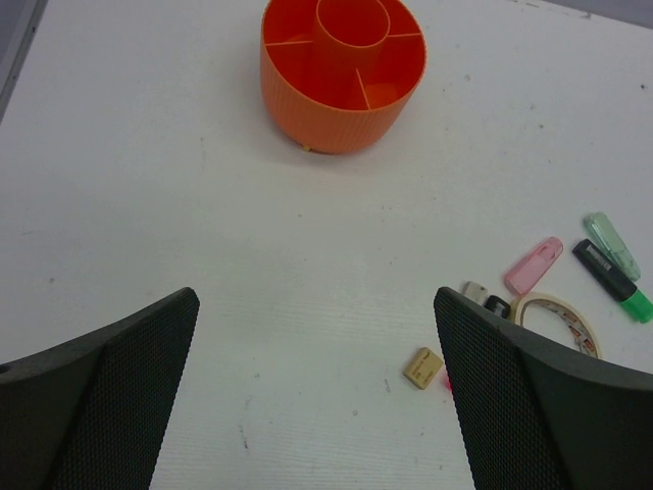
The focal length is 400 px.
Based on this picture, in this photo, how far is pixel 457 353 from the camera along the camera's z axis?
12.5 centimetres

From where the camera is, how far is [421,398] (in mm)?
368

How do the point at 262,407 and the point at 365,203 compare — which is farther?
the point at 365,203

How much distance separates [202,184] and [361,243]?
16.5 centimetres

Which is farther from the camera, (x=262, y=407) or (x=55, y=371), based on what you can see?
(x=262, y=407)

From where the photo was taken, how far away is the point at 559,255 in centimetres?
43.6

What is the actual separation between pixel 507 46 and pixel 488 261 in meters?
0.299

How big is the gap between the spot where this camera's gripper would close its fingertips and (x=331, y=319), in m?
0.228

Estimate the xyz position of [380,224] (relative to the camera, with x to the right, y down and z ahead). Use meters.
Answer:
(0.048, -0.025, 0.408)

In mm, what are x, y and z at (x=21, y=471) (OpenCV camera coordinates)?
(-54, 38, 68)

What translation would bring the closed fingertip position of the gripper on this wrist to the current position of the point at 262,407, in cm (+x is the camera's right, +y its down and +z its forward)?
(-5.2, 11.2, 19.2)

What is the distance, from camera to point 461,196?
0.436 metres

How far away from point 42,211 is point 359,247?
0.951 ft

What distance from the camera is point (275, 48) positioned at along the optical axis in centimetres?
33.0

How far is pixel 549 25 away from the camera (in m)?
0.539

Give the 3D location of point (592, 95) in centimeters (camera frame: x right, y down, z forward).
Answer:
(34.2, -20.1, 51.8)

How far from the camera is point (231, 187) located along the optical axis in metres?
0.388

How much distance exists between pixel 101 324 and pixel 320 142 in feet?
0.815

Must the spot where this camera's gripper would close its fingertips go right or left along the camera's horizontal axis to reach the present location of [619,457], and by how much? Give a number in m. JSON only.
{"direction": "right", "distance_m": 0.051}

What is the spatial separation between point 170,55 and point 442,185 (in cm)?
32.0

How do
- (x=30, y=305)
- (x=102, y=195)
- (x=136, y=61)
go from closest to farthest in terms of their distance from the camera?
1. (x=30, y=305)
2. (x=102, y=195)
3. (x=136, y=61)

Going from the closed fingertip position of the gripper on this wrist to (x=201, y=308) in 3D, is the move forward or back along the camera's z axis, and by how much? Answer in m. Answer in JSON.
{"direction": "forward", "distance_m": 0.204}

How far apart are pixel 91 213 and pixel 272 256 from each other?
16.7 centimetres

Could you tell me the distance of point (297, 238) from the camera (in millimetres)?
387

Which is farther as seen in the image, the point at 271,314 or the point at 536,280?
the point at 536,280

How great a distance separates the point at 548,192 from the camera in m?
0.461

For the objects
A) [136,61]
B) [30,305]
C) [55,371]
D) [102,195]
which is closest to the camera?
[55,371]
